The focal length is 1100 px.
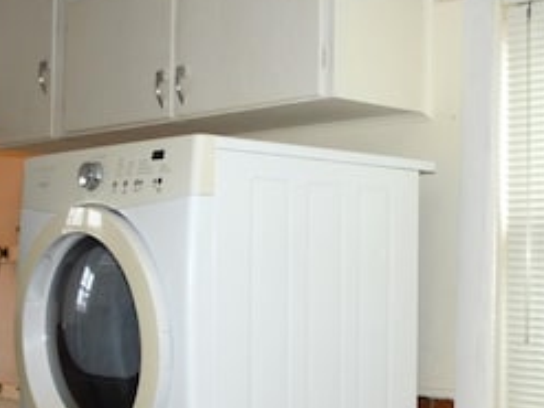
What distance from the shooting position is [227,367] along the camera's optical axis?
2.28 metres

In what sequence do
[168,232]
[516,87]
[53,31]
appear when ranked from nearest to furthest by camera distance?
1. [168,232]
2. [516,87]
3. [53,31]

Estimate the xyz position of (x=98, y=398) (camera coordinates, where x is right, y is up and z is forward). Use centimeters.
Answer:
(-40, -45, 256)

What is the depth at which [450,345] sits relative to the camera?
2782 millimetres

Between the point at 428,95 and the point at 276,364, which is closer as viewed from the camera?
the point at 276,364

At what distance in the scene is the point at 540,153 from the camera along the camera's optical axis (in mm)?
2654

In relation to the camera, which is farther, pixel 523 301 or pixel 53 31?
pixel 53 31

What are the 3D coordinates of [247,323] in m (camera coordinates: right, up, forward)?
(-0.05, -0.25, 2.32)

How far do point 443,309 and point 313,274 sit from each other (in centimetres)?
50

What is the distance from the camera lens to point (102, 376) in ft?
8.32

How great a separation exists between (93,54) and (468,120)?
4.19 ft

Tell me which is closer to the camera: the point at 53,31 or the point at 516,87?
the point at 516,87

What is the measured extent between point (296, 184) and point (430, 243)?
0.58m

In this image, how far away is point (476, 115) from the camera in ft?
8.96

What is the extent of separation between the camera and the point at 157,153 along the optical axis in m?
2.34

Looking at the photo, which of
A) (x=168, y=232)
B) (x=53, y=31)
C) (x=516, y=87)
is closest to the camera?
(x=168, y=232)

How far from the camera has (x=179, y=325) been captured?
7.36ft

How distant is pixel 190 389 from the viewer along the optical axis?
7.28ft

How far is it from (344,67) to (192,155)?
588mm

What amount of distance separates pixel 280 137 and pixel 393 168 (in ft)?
2.33

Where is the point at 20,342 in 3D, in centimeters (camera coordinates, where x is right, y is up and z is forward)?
(-60, -34, 268)

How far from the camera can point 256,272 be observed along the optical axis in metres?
2.34

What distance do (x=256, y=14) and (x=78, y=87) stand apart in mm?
859
